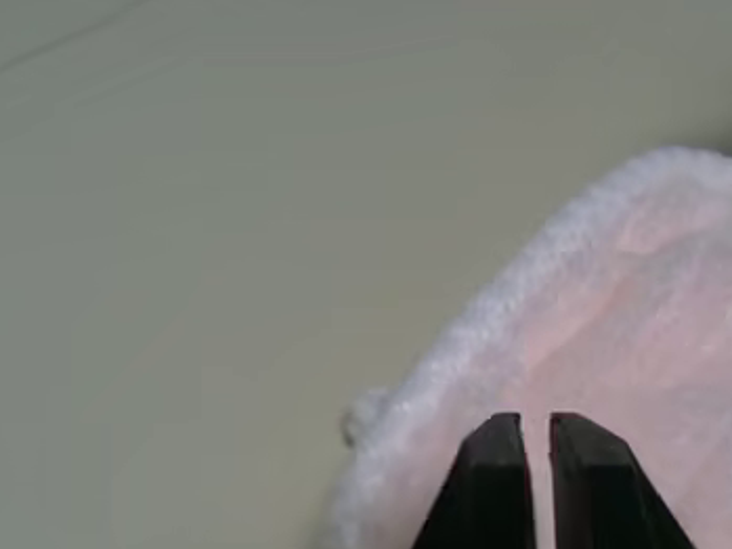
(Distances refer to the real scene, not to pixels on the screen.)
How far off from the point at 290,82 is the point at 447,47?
68 millimetres

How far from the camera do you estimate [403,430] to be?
0.574 ft

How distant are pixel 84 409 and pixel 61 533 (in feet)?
0.122

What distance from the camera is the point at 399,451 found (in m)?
0.173

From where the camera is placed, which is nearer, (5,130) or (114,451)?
(114,451)

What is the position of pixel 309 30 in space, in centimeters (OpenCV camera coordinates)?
(-2.3, -10.3, 37.3)

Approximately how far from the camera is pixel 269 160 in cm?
30.5

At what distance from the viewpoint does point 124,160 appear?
0.310 m

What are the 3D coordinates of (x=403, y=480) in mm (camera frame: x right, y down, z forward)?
(8, 43, 171)

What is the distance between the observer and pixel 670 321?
192mm

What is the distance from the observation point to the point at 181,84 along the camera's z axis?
0.346 m

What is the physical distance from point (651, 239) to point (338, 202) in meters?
0.109

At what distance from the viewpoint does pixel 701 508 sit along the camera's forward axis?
15.7 centimetres

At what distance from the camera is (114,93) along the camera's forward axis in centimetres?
34.3

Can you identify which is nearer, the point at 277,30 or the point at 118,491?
the point at 118,491

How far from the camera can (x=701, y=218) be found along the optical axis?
0.225 m

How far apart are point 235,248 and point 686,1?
9.77 inches

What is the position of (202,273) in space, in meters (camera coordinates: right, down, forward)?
(-0.049, 0.001, 0.263)

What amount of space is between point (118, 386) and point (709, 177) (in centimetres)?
17.5

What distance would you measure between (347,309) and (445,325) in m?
0.030

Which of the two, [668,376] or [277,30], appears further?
[277,30]
